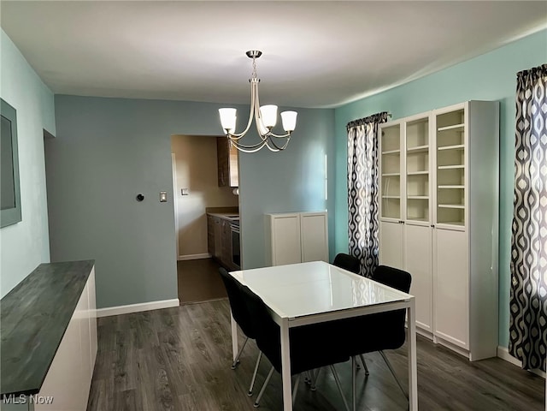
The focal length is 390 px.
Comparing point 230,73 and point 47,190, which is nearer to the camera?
point 230,73

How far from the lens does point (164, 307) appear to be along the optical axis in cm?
470

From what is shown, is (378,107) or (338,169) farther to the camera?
(338,169)

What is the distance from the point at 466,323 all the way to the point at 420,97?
2.19 meters

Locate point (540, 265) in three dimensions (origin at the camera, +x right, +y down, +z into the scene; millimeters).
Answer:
(1879, 424, 2719)

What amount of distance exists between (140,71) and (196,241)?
4669mm

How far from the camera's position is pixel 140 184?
4566 mm

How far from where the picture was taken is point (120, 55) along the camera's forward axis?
2951 millimetres

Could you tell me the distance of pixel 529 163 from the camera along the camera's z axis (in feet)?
9.13

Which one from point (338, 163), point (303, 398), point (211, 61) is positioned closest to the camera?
point (303, 398)

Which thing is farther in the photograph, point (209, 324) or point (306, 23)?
point (209, 324)

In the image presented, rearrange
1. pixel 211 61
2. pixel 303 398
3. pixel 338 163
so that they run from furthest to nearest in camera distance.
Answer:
pixel 338 163 → pixel 211 61 → pixel 303 398

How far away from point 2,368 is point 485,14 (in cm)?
304

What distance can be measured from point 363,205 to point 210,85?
2.23 m

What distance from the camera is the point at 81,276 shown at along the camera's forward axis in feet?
8.99

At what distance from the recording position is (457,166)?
3254mm

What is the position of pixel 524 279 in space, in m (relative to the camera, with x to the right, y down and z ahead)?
(1.85, 0.54, 2.84)

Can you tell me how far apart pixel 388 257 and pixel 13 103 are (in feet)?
11.5

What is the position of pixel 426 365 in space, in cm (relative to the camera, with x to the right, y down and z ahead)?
(122, 127, 308)

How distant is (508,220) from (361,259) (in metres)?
1.90

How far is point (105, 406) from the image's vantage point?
2604mm

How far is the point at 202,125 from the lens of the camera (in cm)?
480

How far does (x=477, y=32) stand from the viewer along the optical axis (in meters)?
2.67
